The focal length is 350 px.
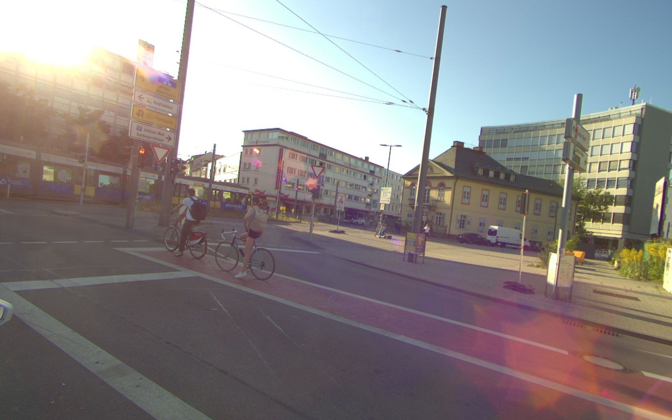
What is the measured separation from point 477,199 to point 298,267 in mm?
47681

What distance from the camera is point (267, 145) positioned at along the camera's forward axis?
218ft

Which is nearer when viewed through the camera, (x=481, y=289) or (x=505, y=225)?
(x=481, y=289)

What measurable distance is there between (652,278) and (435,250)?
11983 mm

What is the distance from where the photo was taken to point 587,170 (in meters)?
9.95

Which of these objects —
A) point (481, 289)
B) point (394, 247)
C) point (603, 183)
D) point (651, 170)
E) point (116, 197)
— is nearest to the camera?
point (481, 289)

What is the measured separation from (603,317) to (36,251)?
42.2 feet

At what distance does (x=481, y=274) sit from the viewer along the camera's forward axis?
13.4 meters

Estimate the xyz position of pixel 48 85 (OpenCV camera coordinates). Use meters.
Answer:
(-36.45, -16.17, 43.52)

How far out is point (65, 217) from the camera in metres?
14.7

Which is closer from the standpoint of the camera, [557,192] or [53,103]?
[53,103]

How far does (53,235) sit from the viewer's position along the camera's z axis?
31.9ft

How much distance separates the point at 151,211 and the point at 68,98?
33.2 meters

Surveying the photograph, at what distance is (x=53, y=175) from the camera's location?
22984 mm

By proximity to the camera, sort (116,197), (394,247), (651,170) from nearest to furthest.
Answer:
(394,247), (116,197), (651,170)

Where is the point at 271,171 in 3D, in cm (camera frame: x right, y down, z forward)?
(-1265, -879, 6567)

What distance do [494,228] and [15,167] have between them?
45630 mm

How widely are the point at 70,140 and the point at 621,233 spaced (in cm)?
9035

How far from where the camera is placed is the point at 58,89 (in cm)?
4440

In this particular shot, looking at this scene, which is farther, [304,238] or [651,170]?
[651,170]

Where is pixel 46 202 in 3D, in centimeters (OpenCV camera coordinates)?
(-1773, -98, 2101)

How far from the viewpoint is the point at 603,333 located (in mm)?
7130

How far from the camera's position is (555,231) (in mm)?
57597
